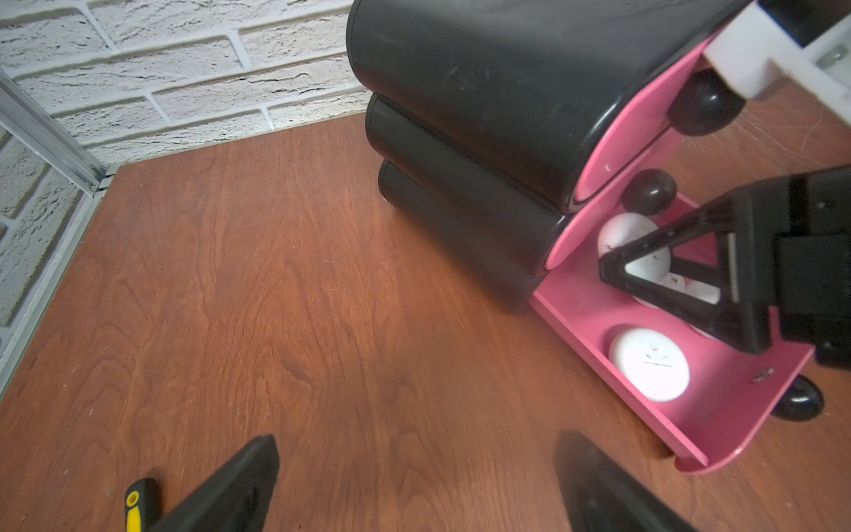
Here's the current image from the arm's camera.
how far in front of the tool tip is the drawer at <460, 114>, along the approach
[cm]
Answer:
12.4
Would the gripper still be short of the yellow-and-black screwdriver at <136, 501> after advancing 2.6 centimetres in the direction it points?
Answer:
Yes.
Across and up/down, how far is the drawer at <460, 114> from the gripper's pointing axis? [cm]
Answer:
right 2.3, up 8.7
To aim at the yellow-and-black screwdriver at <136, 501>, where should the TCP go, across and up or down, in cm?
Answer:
left 19.4, down 13.6
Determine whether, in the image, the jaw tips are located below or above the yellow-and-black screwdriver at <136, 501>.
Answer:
Above.
